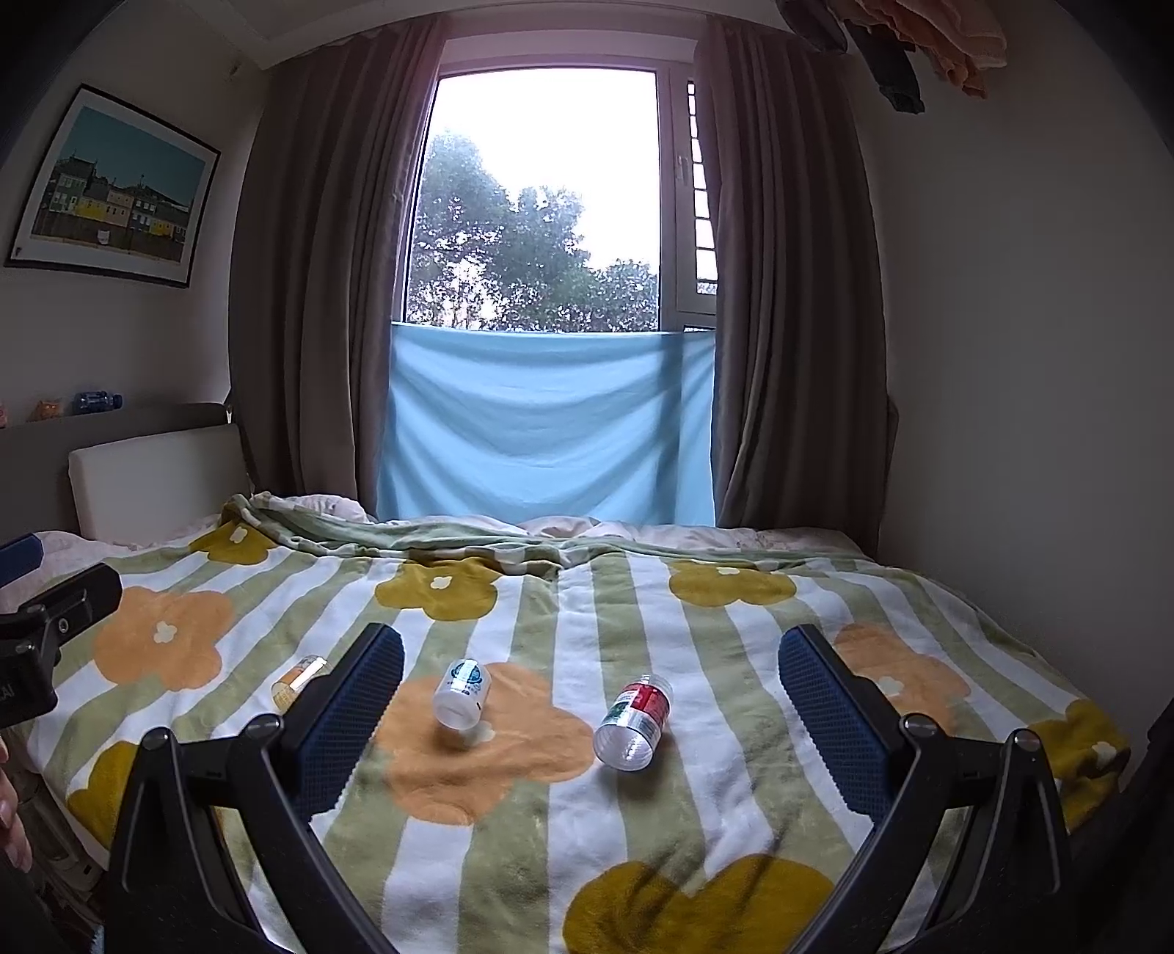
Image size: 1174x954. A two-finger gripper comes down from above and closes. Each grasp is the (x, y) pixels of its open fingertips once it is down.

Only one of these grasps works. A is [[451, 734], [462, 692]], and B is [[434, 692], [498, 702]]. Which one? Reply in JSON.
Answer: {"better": "B", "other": "finger_hits_object"}

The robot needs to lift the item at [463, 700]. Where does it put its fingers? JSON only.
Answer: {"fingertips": [[428, 706], [487, 714]]}

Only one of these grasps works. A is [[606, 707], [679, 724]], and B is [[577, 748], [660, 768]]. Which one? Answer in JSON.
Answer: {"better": "A", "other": "misses"}

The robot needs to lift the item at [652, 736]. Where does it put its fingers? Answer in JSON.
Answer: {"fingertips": [[602, 714], [675, 735]]}

